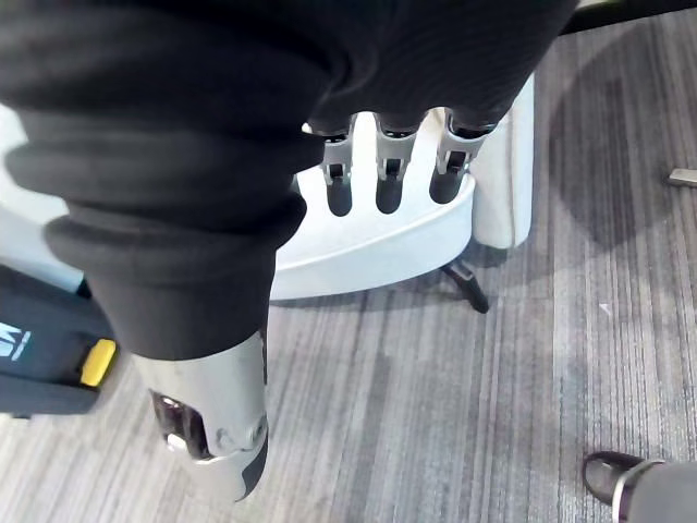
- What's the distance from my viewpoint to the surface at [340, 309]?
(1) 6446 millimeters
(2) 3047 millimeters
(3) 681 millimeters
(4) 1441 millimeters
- 3
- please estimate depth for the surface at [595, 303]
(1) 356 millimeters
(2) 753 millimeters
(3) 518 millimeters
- 3
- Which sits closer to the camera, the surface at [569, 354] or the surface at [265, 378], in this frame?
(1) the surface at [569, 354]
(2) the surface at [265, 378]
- 2
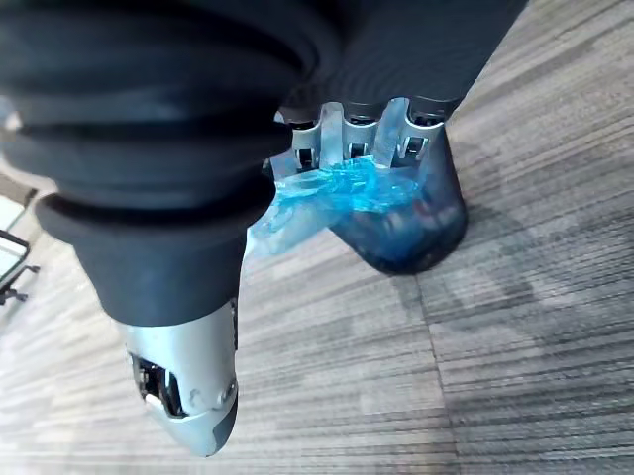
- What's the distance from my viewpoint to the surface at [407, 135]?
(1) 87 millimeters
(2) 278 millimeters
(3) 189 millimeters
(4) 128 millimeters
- 4
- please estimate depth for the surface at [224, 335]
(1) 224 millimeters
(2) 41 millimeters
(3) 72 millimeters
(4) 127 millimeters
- 3
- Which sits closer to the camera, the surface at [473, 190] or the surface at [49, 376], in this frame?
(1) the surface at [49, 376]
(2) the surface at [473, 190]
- 2
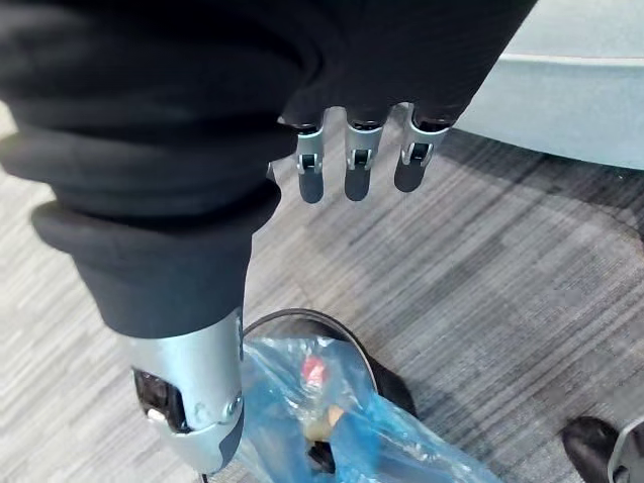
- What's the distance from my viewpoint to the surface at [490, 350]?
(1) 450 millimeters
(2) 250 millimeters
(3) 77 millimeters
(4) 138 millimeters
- 1
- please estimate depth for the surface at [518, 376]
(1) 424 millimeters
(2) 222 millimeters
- 1
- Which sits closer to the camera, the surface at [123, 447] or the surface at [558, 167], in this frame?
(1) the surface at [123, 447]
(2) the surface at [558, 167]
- 2
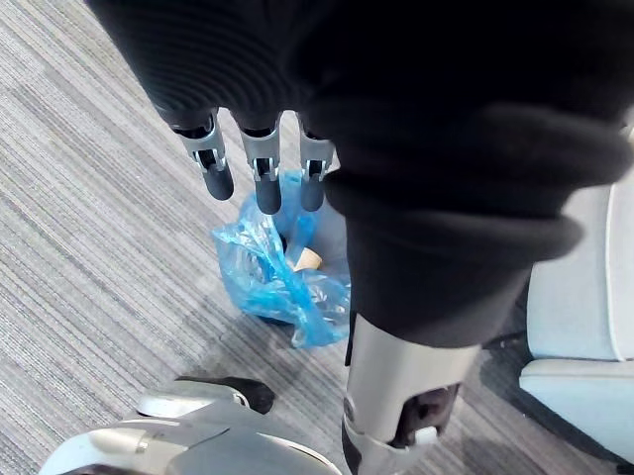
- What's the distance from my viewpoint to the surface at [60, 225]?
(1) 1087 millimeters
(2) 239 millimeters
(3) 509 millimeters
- 3
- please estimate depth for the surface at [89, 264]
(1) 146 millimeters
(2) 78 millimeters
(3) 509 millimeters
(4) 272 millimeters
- 3
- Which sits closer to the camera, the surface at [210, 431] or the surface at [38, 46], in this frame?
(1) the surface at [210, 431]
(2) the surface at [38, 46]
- 1
